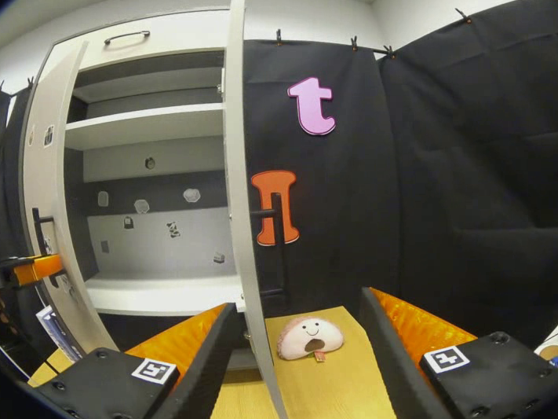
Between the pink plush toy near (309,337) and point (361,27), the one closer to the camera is the pink plush toy near (309,337).
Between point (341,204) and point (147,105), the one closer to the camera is point (147,105).
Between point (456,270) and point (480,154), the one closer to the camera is point (480,154).
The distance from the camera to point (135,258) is 65.5 centimeters.
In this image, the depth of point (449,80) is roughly 63.6 centimeters.
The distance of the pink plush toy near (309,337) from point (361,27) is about 164.5 centimeters.
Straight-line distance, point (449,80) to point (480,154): 33.1 centimeters.
